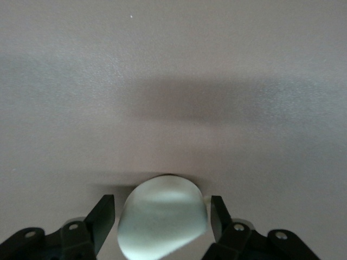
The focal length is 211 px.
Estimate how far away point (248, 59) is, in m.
0.138
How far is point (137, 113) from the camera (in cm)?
14.3
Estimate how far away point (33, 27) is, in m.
0.131
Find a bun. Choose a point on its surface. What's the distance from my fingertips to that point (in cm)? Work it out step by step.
Where the fingertips would meet: at (162, 211), depth: about 16.4 cm
Bun: at (163, 218), depth: about 13.2 cm
Forward = object depth - fingertip depth = 13.2 - 16.4 = -3.2 cm
Right of the fingertips: about 0.3 cm
Down from the fingertips: about -0.8 cm
Straight-line distance = sqrt(forward^2 + right^2 + down^2) = sqrt((-3.2)^2 + 0.3^2 + (-0.8)^2) = 3.3 cm
